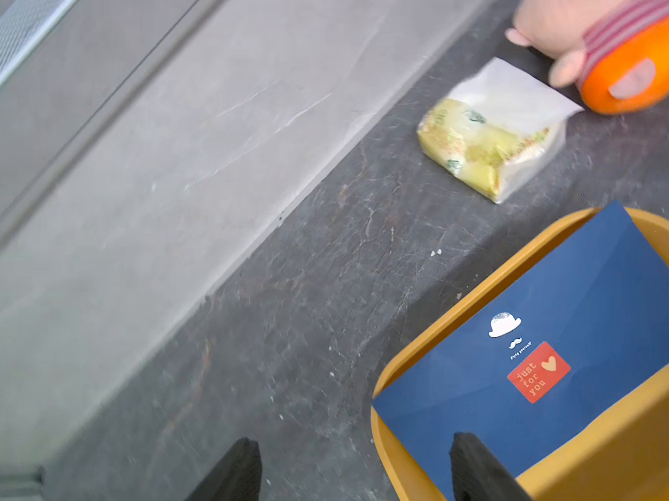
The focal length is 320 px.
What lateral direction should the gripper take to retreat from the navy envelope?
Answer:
left
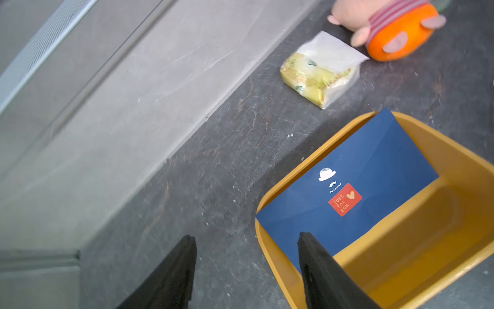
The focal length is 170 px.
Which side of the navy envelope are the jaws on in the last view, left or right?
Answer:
left
